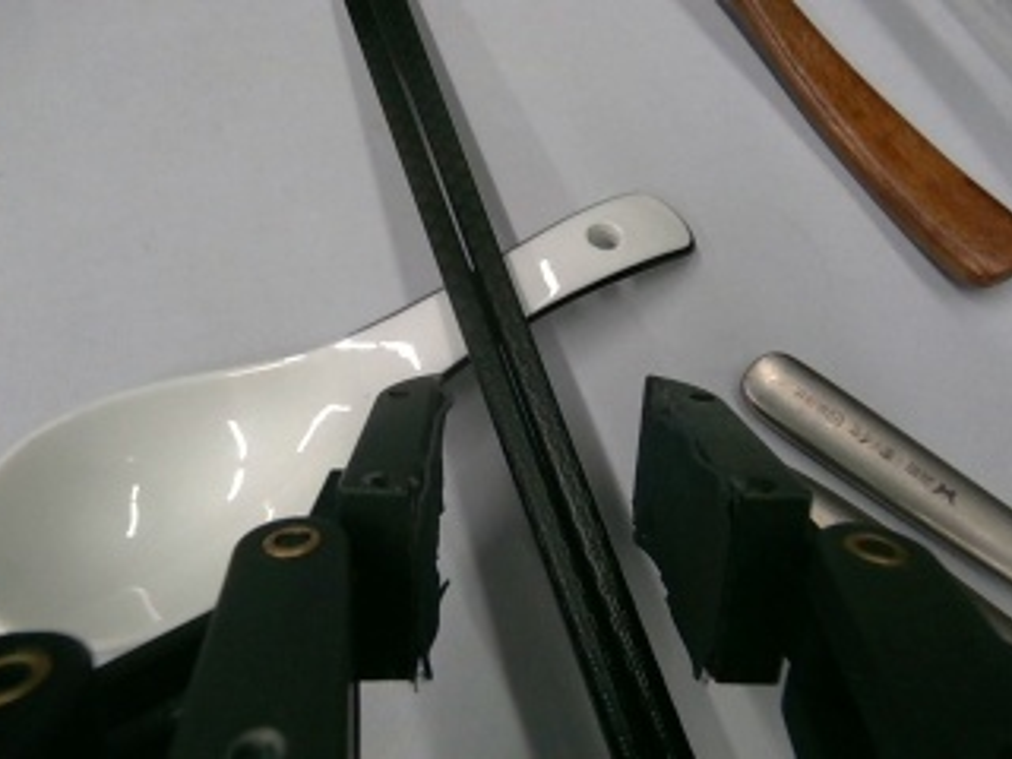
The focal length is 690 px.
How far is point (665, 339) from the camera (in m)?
0.129
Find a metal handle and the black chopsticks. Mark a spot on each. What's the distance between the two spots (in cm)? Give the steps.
Metal handle: pixel (912, 475), depth ~ 11.3 cm
Black chopsticks: pixel (501, 365), depth ~ 10.3 cm
Offset across the image ~ 7.1 cm
Depth offset = 11.3 - 10.3 = 1.0 cm
Distance = sqrt(offset across the image**2 + depth offset**2) = sqrt(7.1**2 + 1.0**2) = 7.2 cm
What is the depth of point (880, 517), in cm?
11.5
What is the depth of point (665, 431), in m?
0.086
